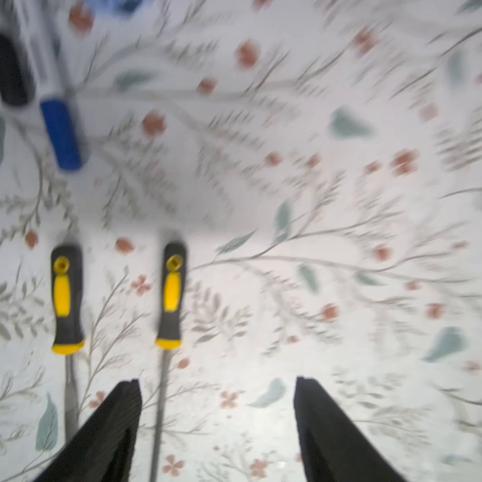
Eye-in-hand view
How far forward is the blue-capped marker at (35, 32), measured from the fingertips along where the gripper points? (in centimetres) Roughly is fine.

12

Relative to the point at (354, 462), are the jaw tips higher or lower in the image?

Higher.

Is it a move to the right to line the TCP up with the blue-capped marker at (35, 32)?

No.

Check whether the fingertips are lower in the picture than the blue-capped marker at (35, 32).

Yes.

